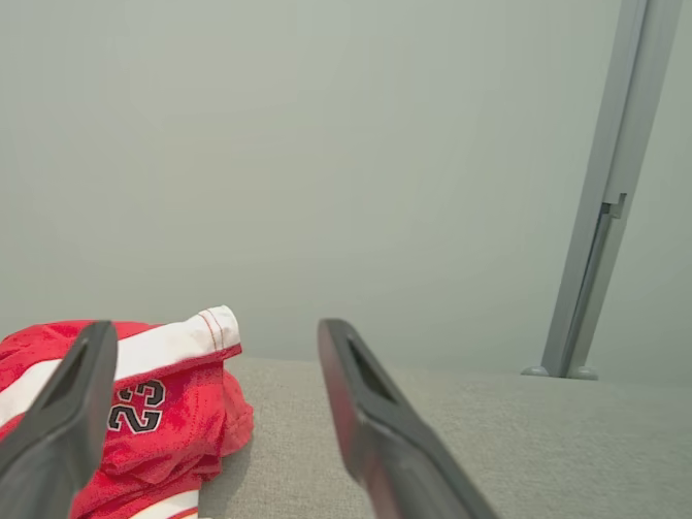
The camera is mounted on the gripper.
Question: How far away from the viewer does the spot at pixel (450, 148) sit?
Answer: Roughly 72.8 centimetres from the viewpoint.

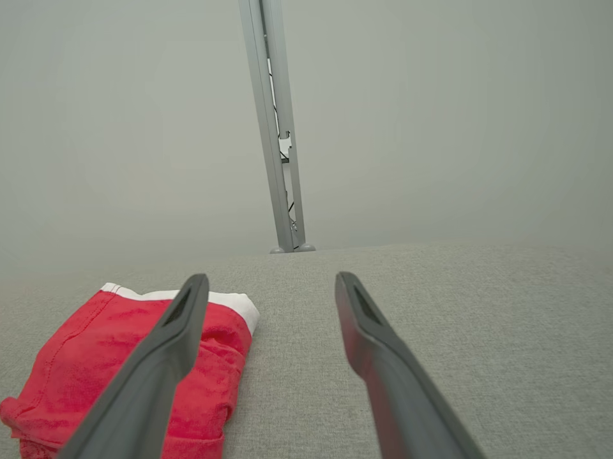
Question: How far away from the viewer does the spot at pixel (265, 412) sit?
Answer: Roughly 22.0 centimetres from the viewpoint.

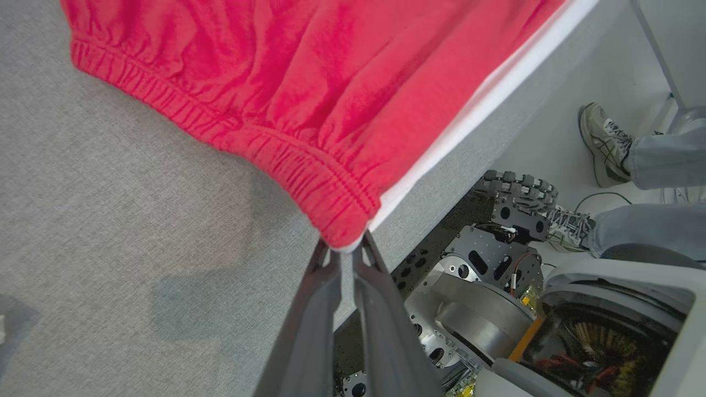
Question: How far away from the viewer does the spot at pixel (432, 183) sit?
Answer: Roughly 24.6 centimetres from the viewpoint.

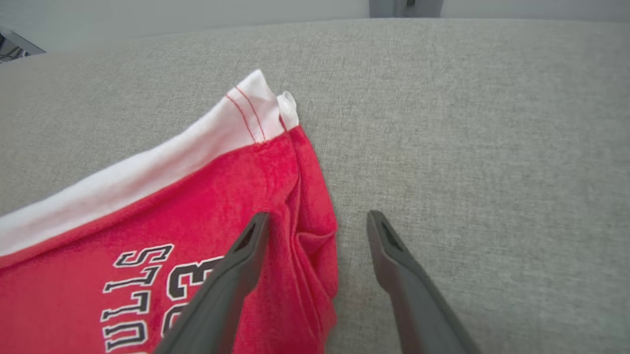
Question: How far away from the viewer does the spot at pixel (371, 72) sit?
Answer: Roughly 18.2 centimetres from the viewpoint.

